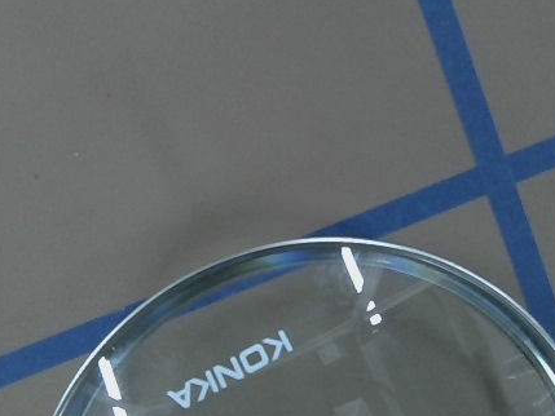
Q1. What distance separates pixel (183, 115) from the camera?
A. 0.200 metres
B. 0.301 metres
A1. A

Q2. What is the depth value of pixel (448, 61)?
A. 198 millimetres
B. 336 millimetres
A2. A

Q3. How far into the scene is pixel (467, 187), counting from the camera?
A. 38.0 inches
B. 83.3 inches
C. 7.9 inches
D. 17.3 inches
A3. C

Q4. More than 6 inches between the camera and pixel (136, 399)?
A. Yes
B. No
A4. A

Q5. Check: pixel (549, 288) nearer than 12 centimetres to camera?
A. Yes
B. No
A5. B

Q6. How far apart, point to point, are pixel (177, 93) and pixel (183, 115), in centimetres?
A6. 0.7 centimetres

